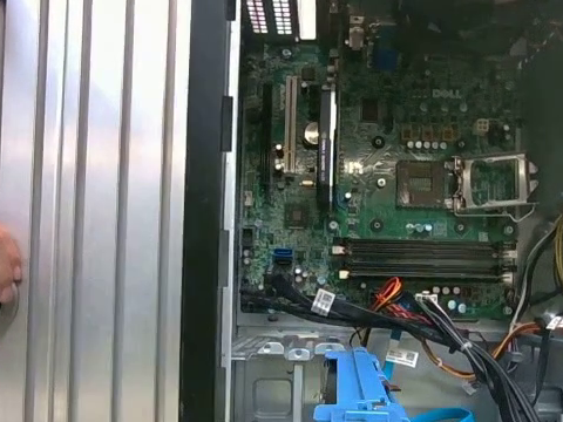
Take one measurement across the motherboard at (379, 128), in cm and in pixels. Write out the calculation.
Actual size: about 21.7 cm
Edges: (373, 290), (384, 35)
Size in pixels = sqrt((384 - 373)^2 + (290 - 35)^2) = 255 px
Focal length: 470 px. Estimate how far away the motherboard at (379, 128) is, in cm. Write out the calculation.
Distance from the camera = focal length * actual size / size in pixels = 470 * 21.7 / 255 = 40.0 cm
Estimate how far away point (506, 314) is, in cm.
41.5
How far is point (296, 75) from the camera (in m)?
0.406
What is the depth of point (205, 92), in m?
0.256
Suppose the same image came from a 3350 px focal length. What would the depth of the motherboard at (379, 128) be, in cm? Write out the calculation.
Distance from the camera = focal length * actual size / size in pixels = 3350 * 21.7 / 255 = 285.1 cm
